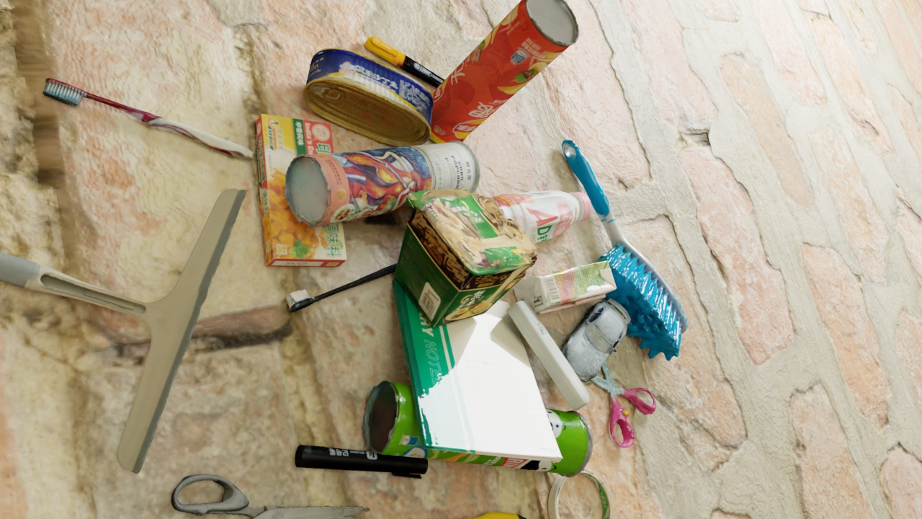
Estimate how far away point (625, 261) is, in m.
0.857
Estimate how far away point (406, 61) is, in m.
0.810
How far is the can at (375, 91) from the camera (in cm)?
73.2
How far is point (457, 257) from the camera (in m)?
0.632
